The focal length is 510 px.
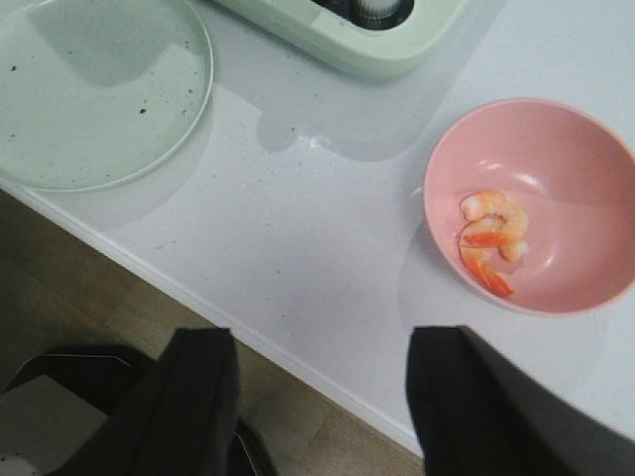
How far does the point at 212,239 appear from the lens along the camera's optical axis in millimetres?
341

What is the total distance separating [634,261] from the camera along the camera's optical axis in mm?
296

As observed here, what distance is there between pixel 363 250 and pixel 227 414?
0.826ft

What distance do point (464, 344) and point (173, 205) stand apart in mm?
279

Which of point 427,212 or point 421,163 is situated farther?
point 421,163

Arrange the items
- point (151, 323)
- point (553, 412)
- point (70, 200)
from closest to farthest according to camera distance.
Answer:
1. point (553, 412)
2. point (70, 200)
3. point (151, 323)

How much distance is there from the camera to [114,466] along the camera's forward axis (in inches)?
2.82

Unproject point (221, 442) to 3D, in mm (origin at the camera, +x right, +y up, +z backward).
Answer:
(-17, -37, -93)

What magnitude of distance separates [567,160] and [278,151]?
193 mm

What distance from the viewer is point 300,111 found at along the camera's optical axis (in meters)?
0.372

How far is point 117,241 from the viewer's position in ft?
1.108

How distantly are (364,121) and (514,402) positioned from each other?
0.313 metres

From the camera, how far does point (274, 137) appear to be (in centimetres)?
36.5

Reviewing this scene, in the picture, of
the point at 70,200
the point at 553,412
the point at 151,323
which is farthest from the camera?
the point at 151,323

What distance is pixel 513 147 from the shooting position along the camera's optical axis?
1.103 feet

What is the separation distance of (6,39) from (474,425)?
42.7cm

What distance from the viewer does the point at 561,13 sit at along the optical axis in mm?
408

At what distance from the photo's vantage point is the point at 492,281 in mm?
322

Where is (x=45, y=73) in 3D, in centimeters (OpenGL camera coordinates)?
(-19.8, 12.0, -36.7)

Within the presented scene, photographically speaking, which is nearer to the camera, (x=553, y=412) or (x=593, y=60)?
(x=553, y=412)

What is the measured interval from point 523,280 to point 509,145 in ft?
0.289

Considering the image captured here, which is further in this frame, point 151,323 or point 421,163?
point 151,323

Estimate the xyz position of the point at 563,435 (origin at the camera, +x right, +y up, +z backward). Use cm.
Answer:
(3.4, -2.8, -7.3)
